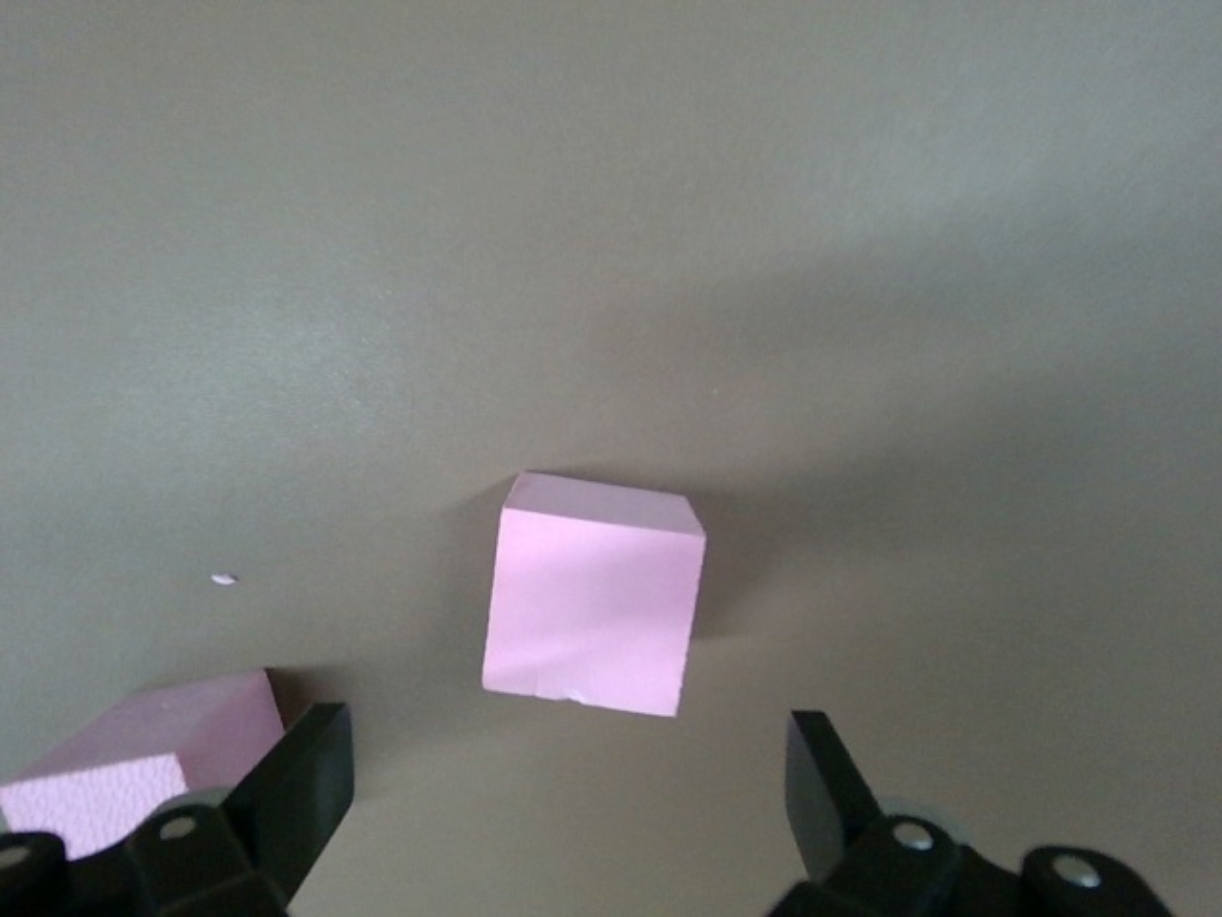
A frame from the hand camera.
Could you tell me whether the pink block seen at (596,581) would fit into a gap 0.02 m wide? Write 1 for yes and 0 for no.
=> 0
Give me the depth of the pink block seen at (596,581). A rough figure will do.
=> about 9 in
